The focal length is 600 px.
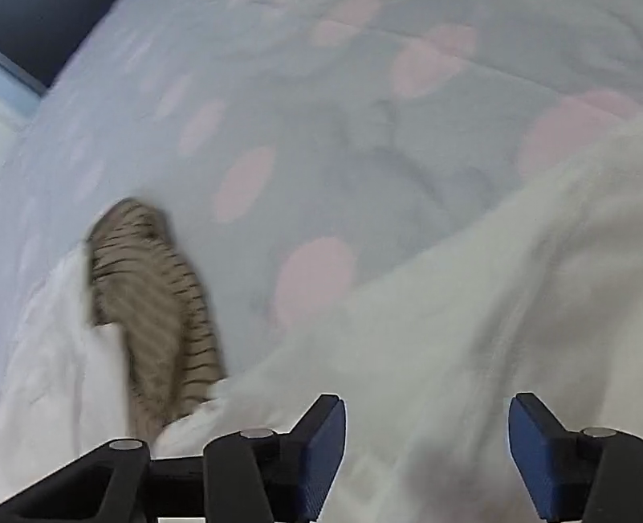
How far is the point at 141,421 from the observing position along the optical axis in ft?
1.266

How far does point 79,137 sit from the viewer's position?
37.49 inches

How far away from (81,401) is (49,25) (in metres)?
2.204

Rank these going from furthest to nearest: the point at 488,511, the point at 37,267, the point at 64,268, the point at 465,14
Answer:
the point at 37,267 → the point at 64,268 → the point at 465,14 → the point at 488,511

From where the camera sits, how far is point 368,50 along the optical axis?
0.462 metres

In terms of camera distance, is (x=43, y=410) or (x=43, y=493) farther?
(x=43, y=410)

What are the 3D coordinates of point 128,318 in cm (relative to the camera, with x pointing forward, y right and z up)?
(47.9, -16.1, -4.6)

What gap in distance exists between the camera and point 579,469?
0.318 feet

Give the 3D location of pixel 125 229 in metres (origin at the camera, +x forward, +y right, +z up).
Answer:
(0.556, -0.189, 0.030)

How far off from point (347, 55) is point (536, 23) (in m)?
0.176

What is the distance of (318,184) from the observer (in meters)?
0.415

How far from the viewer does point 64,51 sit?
87.73 inches

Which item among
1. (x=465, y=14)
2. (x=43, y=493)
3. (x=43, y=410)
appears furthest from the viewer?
(x=43, y=410)

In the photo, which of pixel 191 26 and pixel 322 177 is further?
pixel 191 26

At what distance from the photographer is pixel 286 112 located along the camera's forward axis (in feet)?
1.632

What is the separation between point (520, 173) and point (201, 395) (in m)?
0.236

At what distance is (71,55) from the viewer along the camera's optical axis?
2243 millimetres

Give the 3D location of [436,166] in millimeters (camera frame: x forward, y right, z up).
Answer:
(348, 67, 56)

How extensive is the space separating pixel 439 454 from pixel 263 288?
24.0 centimetres

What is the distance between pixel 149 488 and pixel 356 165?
0.325 metres

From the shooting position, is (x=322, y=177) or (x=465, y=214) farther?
(x=322, y=177)

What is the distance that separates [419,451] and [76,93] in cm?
119.5

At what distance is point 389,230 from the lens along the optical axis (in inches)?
13.76
